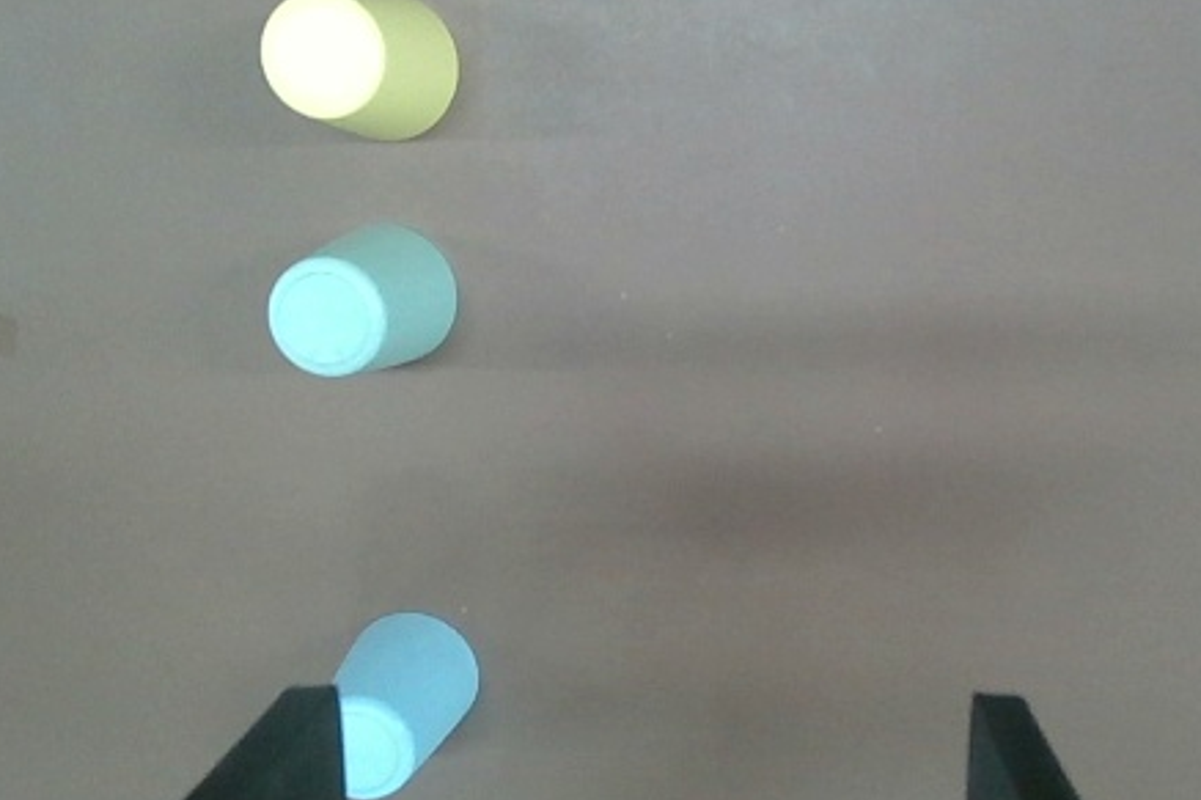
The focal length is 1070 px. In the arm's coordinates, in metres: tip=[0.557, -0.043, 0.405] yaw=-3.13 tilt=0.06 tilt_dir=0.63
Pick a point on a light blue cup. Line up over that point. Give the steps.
Light blue cup: at (410, 699)
Where the gripper would land: (744, 329)
Offset right in the picture ≈ -0.171 m
Offset up in the picture ≈ -0.182 m
Picture right, in the arm's axes = (cos(yaw), sin(yaw)) = (cos(-3.13), sin(-3.13)) = (-1.000, -0.012)
Picture up, in the arm's axes = (-sin(yaw), cos(yaw)) = (0.012, -1.000)
Move = offset right × picture right + offset up × picture up = -0.171 × (-1.000, -0.012) + (-0.182) × (0.012, -1.000) = (0.169, 0.184) m
New position = tip + move = (0.557, -0.043) + (0.169, 0.184) = (0.726, 0.141) m
Length of the move = √(0.169² + 0.184²) = 0.250 m
Already lined up (within 0.02 m)? 0.250 ≥ 0.02, so no
